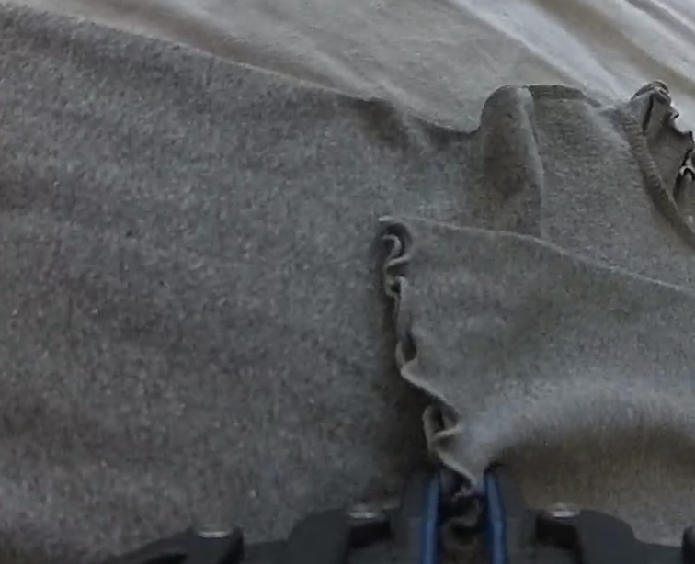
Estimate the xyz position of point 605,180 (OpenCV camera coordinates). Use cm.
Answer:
(9.8, -4.0, 25.0)

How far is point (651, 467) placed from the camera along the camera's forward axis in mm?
192

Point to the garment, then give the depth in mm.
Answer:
[115, 184], 153 mm

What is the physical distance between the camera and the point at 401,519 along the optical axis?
10.7 centimetres

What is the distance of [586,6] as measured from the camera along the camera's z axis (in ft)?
1.038

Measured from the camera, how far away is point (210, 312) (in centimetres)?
15.4

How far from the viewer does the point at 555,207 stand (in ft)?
0.757

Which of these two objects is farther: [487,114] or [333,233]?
[487,114]

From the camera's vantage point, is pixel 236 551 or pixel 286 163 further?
pixel 286 163

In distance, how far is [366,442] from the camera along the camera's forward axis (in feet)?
0.520

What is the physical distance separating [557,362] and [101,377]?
0.405 ft

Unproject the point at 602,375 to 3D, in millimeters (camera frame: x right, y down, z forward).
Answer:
(76, 28, 196)

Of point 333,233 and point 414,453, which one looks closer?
point 414,453

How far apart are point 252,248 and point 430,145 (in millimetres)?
76

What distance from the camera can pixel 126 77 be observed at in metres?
0.164

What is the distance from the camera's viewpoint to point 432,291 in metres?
0.180

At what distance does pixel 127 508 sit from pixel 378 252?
0.095 metres

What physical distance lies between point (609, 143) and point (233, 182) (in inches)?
6.31
